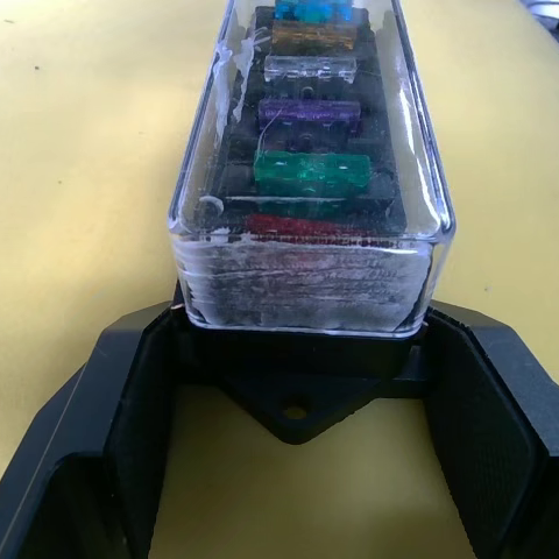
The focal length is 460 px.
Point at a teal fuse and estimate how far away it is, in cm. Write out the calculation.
Pixel: (309, 175)
Endpoints: (254, 173), (369, 176)
Size in the image = √((369 - 254)² + (176 - 173)²) = 115 px
Actual size ≈ 1.9 cm
Distance from the camera = focal length × actual size / size in the image = 460 × 1.9 / 115 = 7.6 cm
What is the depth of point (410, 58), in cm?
10.4
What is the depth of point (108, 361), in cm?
6.9
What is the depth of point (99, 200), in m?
0.126
